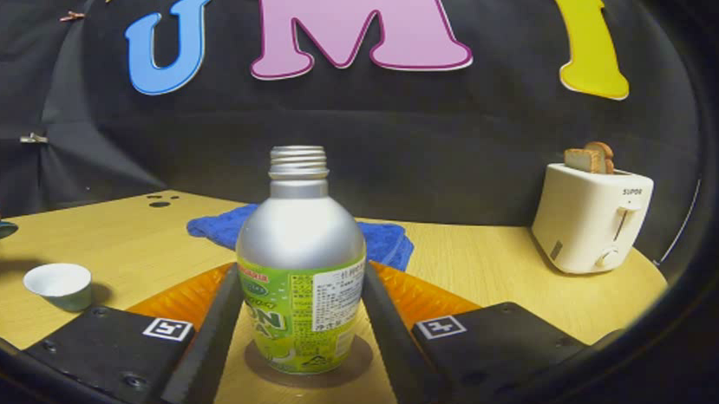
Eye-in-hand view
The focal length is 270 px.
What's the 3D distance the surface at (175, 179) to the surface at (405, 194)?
roughly 55.8 cm
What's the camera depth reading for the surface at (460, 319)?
roughly 8.4 cm
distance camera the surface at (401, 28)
roughly 29.9 cm
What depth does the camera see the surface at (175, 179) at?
roughly 55.1 cm
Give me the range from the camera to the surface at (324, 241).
roughly 10.9 cm
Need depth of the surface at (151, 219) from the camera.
roughly 39.2 cm
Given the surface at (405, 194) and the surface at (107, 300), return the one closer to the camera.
the surface at (107, 300)
